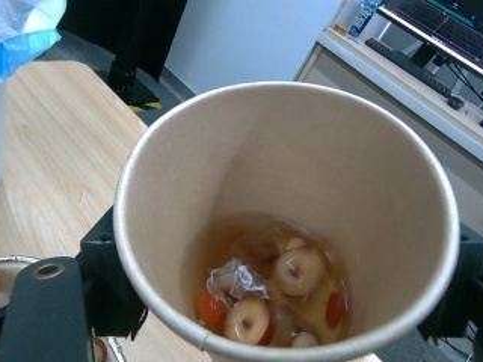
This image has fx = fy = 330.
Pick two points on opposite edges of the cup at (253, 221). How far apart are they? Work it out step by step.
True size ~ 7.1 cm
Opposite edges: (115, 221), (458, 221)
Size in pixels = 458 - 115 = 343 px
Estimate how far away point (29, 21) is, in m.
0.233
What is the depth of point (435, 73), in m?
1.732
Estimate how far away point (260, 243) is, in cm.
13.9
